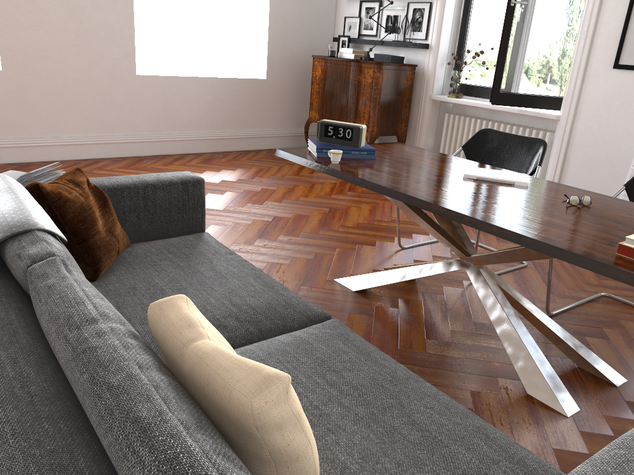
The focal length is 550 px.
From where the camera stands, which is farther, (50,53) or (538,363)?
(50,53)

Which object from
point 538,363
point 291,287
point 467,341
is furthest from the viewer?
point 291,287

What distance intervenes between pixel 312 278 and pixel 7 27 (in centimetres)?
400

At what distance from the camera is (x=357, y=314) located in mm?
2961

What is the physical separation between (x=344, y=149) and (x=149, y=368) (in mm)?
2266

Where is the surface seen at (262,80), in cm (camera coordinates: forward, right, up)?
(690, -68, 195)

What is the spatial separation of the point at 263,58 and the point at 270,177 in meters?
1.98

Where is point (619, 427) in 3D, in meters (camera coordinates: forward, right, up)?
(2.20, 1.21, -0.76)

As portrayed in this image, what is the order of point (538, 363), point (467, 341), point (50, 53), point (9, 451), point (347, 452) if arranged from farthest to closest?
1. point (50, 53)
2. point (467, 341)
3. point (538, 363)
4. point (347, 452)
5. point (9, 451)

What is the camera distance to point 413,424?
1501 mm

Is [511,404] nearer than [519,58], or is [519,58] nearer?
[511,404]

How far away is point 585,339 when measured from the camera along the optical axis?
2890mm

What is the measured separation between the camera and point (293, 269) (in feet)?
11.4

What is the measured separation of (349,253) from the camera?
383 centimetres

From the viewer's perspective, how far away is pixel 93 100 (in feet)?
19.0

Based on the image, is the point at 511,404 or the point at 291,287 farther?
the point at 291,287

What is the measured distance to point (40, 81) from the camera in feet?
17.9

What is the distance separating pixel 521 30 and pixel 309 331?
4179 millimetres

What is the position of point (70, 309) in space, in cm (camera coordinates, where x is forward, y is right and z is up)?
(118, -52, -15)

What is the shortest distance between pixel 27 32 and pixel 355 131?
3901 millimetres

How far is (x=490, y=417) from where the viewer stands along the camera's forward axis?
7.19 feet

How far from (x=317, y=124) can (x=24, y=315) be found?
2102 mm

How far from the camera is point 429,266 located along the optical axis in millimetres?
2964
